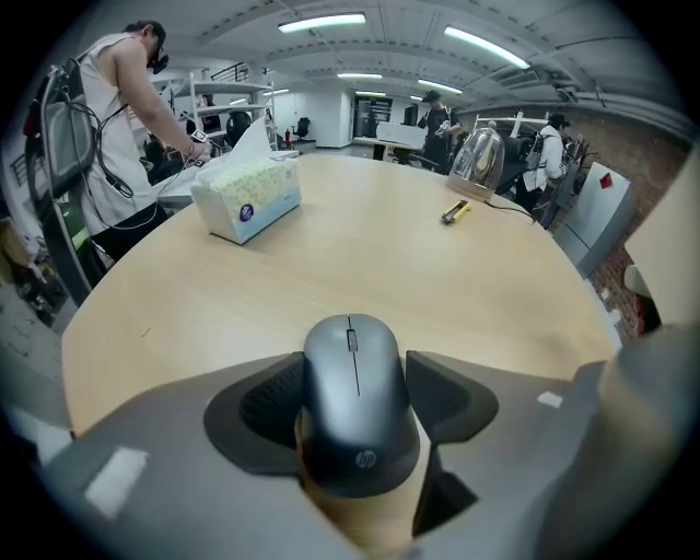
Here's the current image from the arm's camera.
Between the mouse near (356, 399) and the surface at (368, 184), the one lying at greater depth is the surface at (368, 184).
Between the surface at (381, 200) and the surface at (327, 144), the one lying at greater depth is the surface at (327, 144).
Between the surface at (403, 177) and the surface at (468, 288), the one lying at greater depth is the surface at (403, 177).
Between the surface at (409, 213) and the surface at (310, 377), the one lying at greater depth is the surface at (409, 213).
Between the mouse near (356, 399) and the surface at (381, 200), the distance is 310 millimeters.
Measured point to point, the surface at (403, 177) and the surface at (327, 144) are 6535 millimeters apart.
